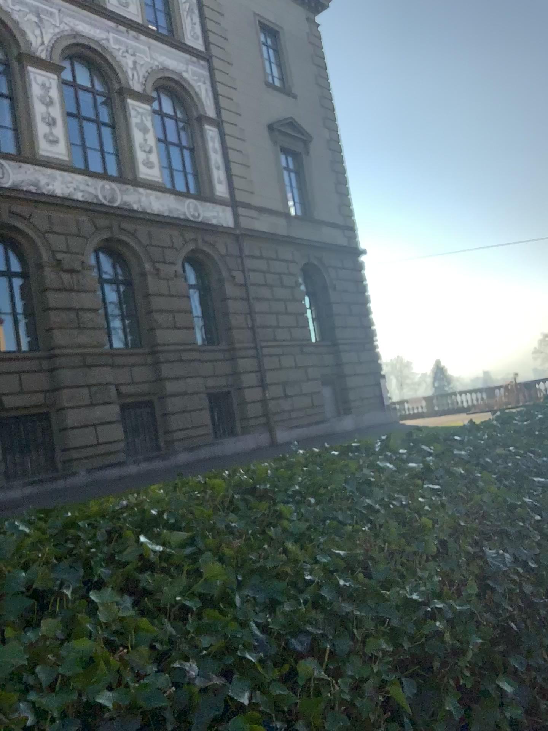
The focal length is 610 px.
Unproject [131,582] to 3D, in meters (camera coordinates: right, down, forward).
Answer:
(-0.28, 0.44, 1.20)

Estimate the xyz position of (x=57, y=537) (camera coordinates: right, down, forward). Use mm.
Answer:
(-457, 380, 1299)

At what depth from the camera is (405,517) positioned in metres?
1.81

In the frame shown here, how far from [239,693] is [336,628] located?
0.30 m

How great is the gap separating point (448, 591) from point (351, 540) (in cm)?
28

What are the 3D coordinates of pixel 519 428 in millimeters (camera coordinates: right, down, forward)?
(1263, 362, 3133)

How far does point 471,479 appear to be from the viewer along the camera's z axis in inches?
89.1

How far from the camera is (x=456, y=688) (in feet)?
4.65

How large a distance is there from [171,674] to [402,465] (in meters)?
1.41

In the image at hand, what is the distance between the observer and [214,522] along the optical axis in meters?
1.48

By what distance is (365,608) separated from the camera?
4.32 feet

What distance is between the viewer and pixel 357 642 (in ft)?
3.94

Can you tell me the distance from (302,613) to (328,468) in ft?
2.87

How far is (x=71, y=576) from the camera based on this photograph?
1160 mm

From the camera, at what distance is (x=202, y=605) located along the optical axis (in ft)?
4.02

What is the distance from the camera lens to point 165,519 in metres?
1.50
